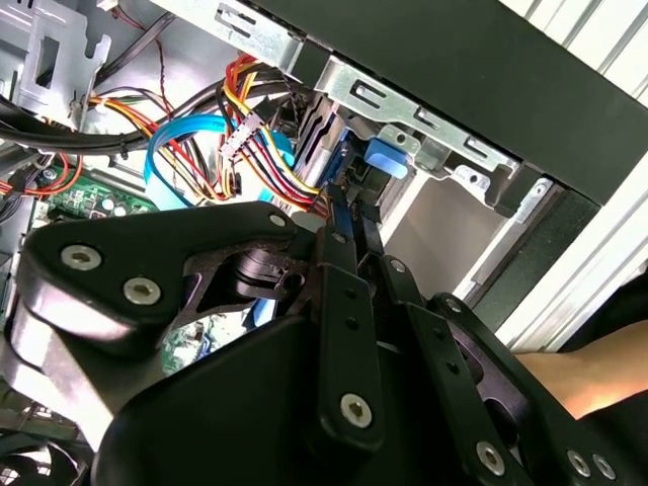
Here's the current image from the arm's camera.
Give me the depth of the point at column 424, row 258. 25.2 centimeters.
Depth-wise, which is further back, the point at column 339, row 396 or the point at column 313, row 290? The point at column 313, row 290.
The point at column 98, row 349 is how far from the camera? 6.6 centimeters.
The point at column 220, row 117 or the point at column 173, row 134, farther from camera? The point at column 220, row 117.
If you stretched a string from the point at column 339, row 396 straight to the point at column 573, row 310, how long would it be? 44.2 centimeters.
At what distance from the camera does the point at column 573, row 310 appear? 41.8 centimeters.
